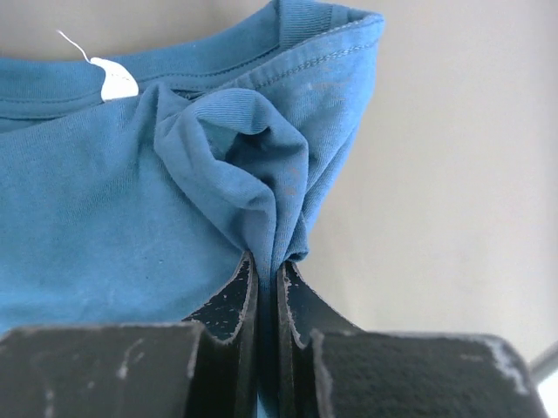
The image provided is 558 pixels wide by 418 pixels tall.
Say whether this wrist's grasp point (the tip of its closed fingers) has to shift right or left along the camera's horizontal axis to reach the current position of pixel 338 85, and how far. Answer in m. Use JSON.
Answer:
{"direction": "right", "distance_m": 0.027}

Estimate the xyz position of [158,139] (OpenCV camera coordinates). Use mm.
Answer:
(-49, -29, 138)

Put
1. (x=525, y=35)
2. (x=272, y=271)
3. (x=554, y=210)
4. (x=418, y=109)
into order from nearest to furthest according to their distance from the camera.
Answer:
(x=272, y=271), (x=418, y=109), (x=525, y=35), (x=554, y=210)

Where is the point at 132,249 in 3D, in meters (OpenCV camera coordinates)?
(-0.064, 0.016, 0.148)

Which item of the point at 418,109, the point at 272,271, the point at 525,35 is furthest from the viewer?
the point at 525,35

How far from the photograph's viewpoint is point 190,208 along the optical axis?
0.477ft

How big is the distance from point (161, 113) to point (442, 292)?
0.26 meters

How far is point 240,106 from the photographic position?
12.8cm

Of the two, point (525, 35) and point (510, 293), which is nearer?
point (525, 35)

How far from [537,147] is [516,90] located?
60 mm

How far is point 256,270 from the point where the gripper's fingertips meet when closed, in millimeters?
31

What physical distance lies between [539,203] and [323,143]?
287 millimetres

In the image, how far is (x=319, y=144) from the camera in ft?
0.44

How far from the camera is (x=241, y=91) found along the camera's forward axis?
0.13 m

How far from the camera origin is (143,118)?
0.474ft

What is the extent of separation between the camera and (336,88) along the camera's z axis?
13.2 cm

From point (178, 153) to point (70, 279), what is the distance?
0.248ft

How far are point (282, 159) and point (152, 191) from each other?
5.9cm

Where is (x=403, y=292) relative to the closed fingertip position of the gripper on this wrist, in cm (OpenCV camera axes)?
(10.2, 4.3, 12.0)

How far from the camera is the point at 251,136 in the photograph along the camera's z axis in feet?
0.45

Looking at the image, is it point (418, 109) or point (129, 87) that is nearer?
point (129, 87)

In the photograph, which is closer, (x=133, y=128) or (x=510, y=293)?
(x=133, y=128)

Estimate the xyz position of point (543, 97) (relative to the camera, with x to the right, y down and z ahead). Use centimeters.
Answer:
(22.4, -9.7, 28.5)

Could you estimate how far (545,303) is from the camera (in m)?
0.35

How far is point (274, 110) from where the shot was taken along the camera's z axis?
12.9 centimetres

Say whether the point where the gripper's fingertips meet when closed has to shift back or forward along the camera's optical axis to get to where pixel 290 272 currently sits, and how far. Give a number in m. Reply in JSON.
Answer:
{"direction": "back", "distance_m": 0.033}

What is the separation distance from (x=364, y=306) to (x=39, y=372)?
0.25m
